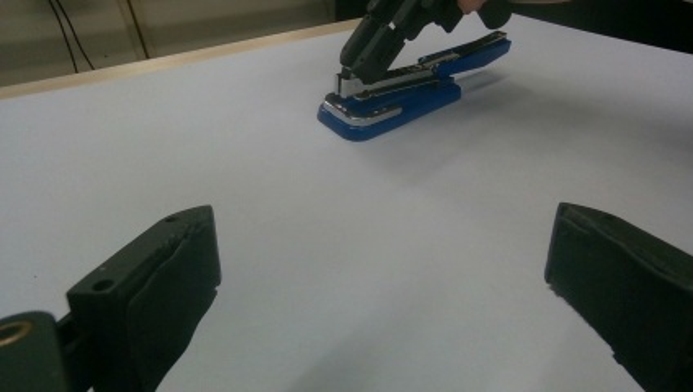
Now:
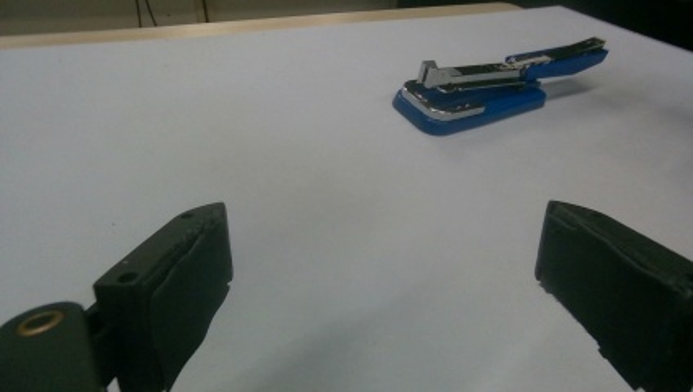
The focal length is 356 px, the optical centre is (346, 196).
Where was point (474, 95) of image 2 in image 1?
[390, 98]
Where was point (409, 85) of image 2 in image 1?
[329, 98]
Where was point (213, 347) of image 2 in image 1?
hidden
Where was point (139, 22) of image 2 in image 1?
[75, 67]
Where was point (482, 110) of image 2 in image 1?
[400, 111]
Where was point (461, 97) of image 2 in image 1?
[378, 102]
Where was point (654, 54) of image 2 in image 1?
[558, 39]
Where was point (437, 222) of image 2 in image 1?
[361, 223]
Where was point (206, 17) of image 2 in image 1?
[146, 53]
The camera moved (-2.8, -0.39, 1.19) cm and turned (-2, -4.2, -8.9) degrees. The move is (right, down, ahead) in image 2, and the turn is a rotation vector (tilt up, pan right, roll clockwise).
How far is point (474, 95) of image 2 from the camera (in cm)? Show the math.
Match in image 1: (390, 98)
Lens distortion: small
With the camera's turn undone = (390, 98) rotated by (2, 4.2, 8.9) degrees = (433, 93)
Parallax in x = 433 - 474 = -41 px
Pixels from centre = 433 - 346 = 87 px
Depth = (focal length · move right - pixels from centre · move ahead) / parallax = (356 · (-2.8) - 87 · 1.19) / (-41) = (-996.8 - 103.53) / (-41) = -1100.33 / (-41) = 26.8 cm
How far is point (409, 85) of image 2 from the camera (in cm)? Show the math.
Match in image 1: (329, 98)
Lens distortion: small
With the camera's turn undone = (329, 98) rotated by (2, 4.2, 8.9) degrees = (371, 85)
Parallax in x = 371 - 409 = -38 px
Pixels from centre = 371 - 346 = 25 px
Depth = (focal length · move right - pixels from centre · move ahead) / parallax = (356 · (-2.8) - 25 · 1.19) / (-38) = (-996.8 - 29.75) / (-38) = -1026.55 / (-38) = 27.0 cm
